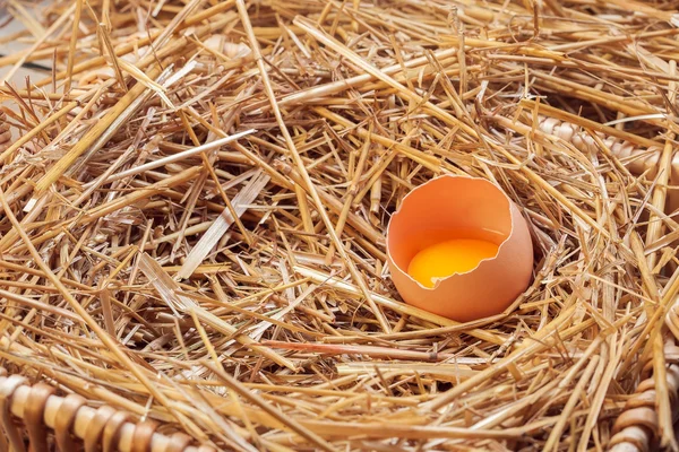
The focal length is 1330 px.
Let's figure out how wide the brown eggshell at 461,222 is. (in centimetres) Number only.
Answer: 4.3
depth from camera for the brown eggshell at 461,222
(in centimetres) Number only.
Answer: 40.7
